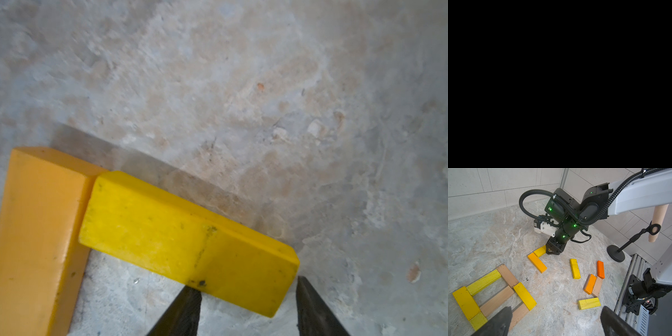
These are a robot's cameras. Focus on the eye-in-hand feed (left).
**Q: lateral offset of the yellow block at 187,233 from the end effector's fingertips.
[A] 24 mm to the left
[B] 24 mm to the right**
A

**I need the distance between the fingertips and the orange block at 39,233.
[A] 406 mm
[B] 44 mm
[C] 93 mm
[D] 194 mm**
C

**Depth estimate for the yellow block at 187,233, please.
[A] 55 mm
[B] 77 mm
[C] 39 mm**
B

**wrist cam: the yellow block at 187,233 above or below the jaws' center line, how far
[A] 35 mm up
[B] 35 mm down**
A

